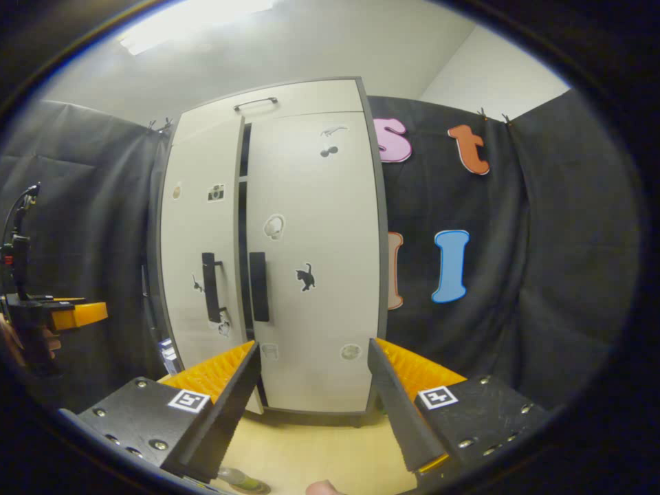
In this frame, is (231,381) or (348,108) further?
(348,108)

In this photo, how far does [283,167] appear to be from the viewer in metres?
0.399

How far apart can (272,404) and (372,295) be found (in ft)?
1.379

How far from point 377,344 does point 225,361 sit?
0.339ft

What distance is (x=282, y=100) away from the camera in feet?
1.383

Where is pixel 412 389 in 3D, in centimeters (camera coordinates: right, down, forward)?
(4.1, 7.7, 8.0)

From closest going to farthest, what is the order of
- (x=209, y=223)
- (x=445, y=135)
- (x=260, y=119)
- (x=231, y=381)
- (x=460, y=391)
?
(x=460, y=391)
(x=231, y=381)
(x=209, y=223)
(x=260, y=119)
(x=445, y=135)

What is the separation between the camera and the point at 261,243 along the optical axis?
0.399m

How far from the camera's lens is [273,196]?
0.399 m

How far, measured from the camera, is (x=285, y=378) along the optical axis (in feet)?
1.319

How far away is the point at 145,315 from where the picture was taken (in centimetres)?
69.2

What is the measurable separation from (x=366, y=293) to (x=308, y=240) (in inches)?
5.91

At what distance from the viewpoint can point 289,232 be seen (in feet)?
1.297

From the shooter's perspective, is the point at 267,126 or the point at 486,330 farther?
the point at 486,330

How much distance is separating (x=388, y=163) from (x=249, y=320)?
746 mm

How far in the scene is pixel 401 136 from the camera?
757mm

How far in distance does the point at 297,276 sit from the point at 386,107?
2.919ft

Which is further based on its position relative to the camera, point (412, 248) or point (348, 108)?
point (412, 248)

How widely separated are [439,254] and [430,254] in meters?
0.039

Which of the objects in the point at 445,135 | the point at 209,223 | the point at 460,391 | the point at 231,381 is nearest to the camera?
the point at 460,391

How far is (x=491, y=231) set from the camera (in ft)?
2.438

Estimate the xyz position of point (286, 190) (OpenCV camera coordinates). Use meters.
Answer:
(-0.081, -0.123, 0.397)

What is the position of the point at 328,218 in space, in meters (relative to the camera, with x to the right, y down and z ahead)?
(-0.003, -0.058, 0.391)
